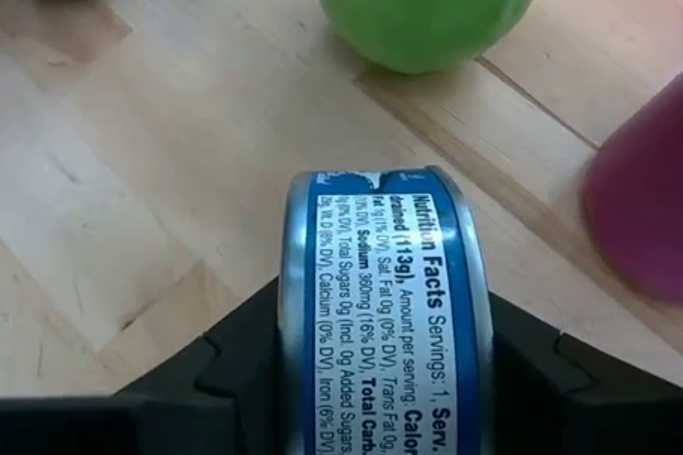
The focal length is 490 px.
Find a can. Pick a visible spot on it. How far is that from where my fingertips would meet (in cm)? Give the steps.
Where the fingertips would meet: at (376, 298), depth: about 10.9 cm
Can: at (383, 292), depth: about 7.8 cm
Ahead = object depth - fingertip depth = 7.8 - 10.9 = -3.1 cm
Right of the fingertips: about -0.2 cm
Down from the fingertips: about -0.6 cm
Straight-line distance = sqrt(ahead^2 + right^2 + down^2) = sqrt((-3.1)^2 + (-0.2)^2 + (-0.6)^2) = 3.2 cm
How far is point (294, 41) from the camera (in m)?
0.199
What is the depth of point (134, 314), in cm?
15.9
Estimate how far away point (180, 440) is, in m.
0.043
